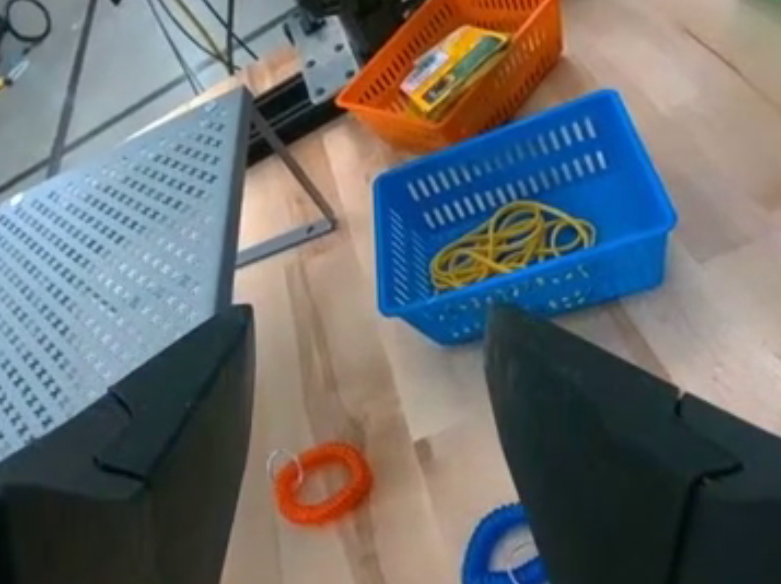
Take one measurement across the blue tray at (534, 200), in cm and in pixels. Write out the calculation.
Physical span ~ 15.6 cm
Opposite edges: (374, 281), (662, 175)
Span in pixels = sqrt((662 - 374)**2 + (281 - 175)**2) = 307 px
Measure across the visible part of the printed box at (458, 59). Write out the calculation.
Physical span ~ 7.3 cm
Opposite edges: (412, 102), (490, 31)
Span in pixels = sqrt((490 - 412)**2 + (102 - 31)**2) = 105 px
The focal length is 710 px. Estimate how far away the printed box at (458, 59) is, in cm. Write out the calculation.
Depth = focal length * physical span / span in pixels = 710 * 7.3 / 105 = 49.4 cm
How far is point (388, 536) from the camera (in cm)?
35.5
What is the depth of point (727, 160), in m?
0.398
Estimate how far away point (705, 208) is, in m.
0.385
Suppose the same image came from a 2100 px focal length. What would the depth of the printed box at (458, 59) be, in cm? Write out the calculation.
Depth = focal length * physical span / span in pixels = 2100 * 7.3 / 105 = 146.0 cm
